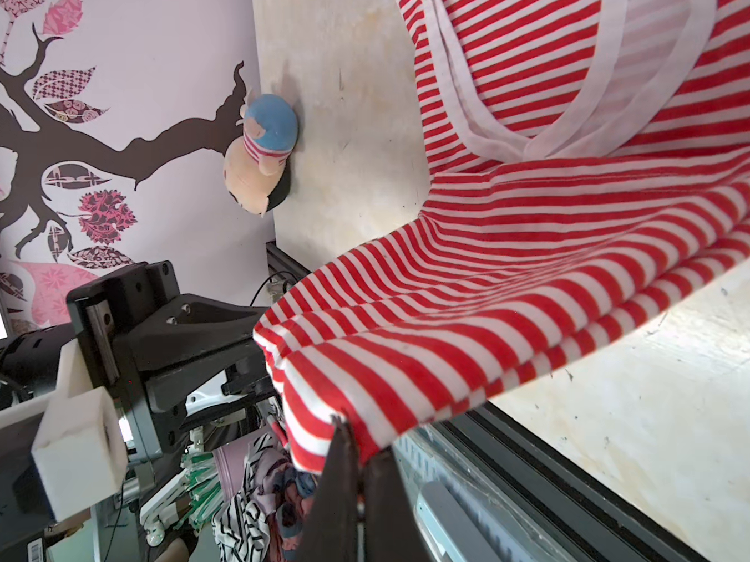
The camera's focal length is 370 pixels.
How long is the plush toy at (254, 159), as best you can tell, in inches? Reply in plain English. Along its longest axis, the plush toy at (254, 159) measures 6.2 inches.
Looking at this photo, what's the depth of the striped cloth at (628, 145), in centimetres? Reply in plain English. Looking through the camera, the striped cloth at (628, 145) is about 18.7 centimetres away.
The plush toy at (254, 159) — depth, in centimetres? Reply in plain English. The depth of the plush toy at (254, 159) is 53.9 centimetres.
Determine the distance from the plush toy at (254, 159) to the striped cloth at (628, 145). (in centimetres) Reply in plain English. A straight line from the plush toy at (254, 159) to the striped cloth at (628, 145) would be 46.0 centimetres long.
